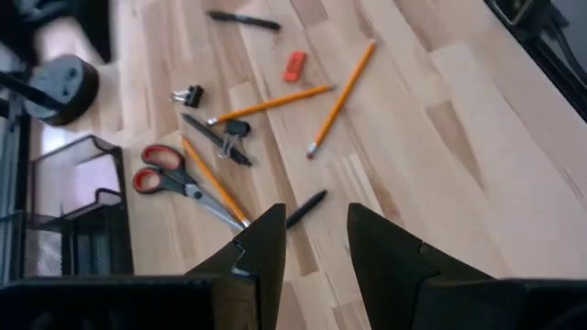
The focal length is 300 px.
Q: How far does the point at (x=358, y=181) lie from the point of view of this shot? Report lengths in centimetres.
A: 35.7 centimetres
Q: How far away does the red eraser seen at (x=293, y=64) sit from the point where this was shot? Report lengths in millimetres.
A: 422 millimetres
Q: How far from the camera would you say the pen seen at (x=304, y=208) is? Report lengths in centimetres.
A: 35.1 centimetres
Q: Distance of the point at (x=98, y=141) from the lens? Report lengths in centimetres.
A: 41.6 centimetres
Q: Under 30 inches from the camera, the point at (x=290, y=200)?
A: yes
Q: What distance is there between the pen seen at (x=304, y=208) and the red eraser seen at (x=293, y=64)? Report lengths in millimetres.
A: 208 millimetres
